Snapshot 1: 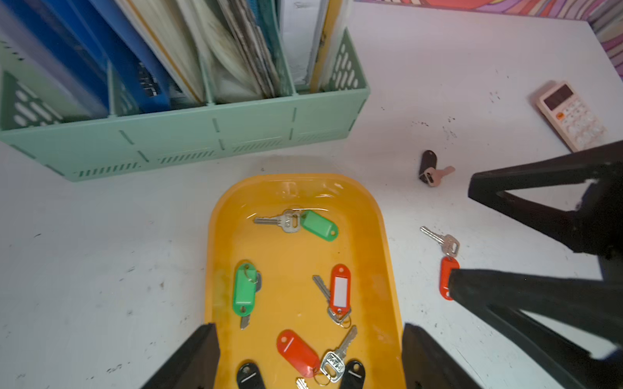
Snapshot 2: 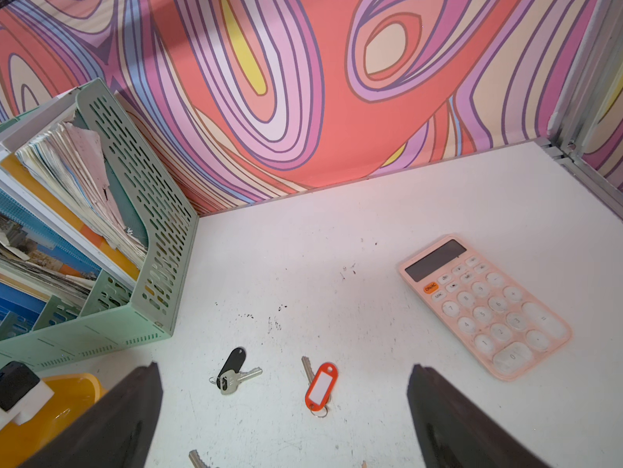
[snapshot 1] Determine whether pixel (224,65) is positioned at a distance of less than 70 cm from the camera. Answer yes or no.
yes
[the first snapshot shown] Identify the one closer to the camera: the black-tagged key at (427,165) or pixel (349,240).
pixel (349,240)
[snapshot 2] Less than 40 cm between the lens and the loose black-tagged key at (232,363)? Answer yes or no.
yes
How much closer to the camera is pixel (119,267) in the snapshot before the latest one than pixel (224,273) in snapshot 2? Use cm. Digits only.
17.6
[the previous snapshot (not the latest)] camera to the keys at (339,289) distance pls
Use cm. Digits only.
28.8
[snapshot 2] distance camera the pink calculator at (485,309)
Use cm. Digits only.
29.6
